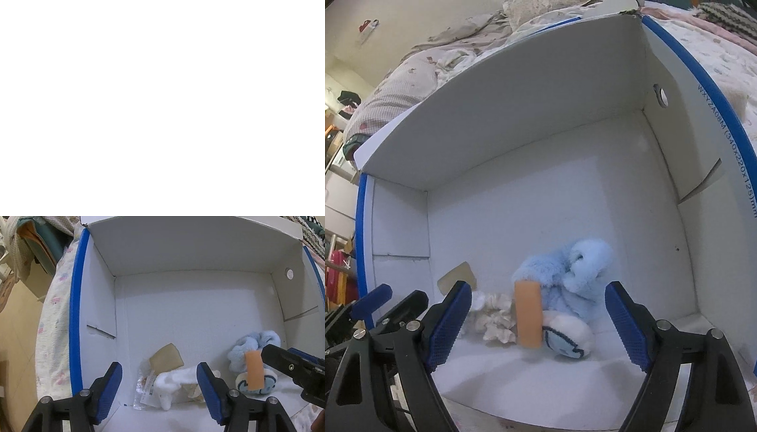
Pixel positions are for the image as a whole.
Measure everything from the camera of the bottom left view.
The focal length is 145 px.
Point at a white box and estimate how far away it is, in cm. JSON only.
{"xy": [184, 298], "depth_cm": 22.5}
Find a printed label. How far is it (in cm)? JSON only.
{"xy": [148, 386], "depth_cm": 19.1}
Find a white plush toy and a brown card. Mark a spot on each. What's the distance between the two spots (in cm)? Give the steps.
White plush toy: pixel (172, 381), depth ≈ 16.1 cm
Brown card: pixel (166, 359), depth ≈ 18.9 cm
Gap across the image ≈ 2.2 cm
Depth gap = 18.9 − 16.1 = 2.8 cm
Total distance = √(gap across the image² + depth gap²) = √(2.2² + 2.8²) = 3.6 cm
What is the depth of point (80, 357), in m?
0.104
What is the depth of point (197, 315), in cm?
21.9
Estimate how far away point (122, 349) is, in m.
0.213
